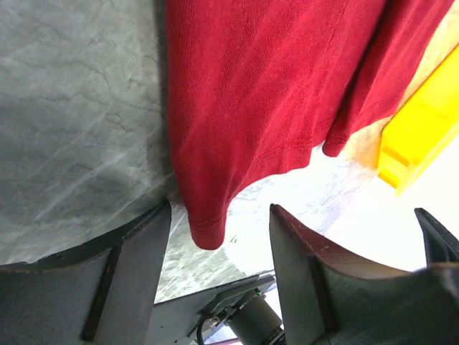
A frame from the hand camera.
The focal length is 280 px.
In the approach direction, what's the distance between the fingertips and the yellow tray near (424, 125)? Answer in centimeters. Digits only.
18.1
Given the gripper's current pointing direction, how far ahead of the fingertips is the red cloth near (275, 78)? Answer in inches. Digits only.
1.4
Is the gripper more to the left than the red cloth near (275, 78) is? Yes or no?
Yes.
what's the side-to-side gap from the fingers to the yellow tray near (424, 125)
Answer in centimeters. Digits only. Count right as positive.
+24.1
